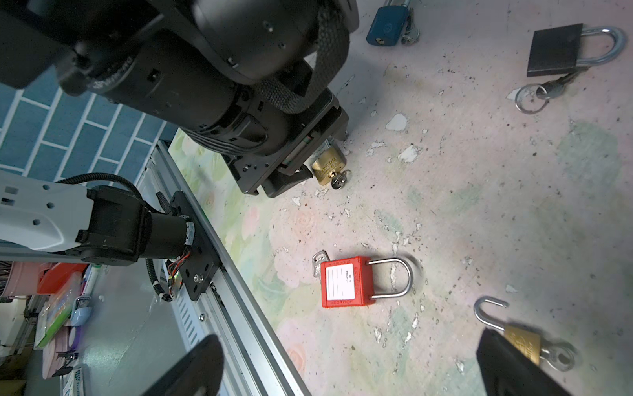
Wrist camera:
> Which one's nearer, the key at (337, 180) or the red padlock at (344, 281)?
A. the key
B. the red padlock
B.
> How much greater is the camera distance to the black padlock at (553, 50) than to the spot at (34, 48)?
A. 1.9 inches
B. 2.9 inches
B.
> Tell me the distance between the camera and the spot at (60, 142).
A. 22.5 inches
B. 13.4 inches
A.
> How far from the red padlock at (344, 281) is the key at (337, 180)?
A. 15.8 inches
B. 6.3 inches
C. 10.0 inches
D. 4.0 inches
D.
> Distance of the spot at (379, 319) relative to the black padlock at (553, 50)?
A. 5.5 inches
B. 3.2 inches
C. 9.2 inches
C.
> Compare the depth of the spot at (251, 217) and the spot at (379, 319); which is closer to the camera?
A. the spot at (379, 319)
B. the spot at (251, 217)
A.
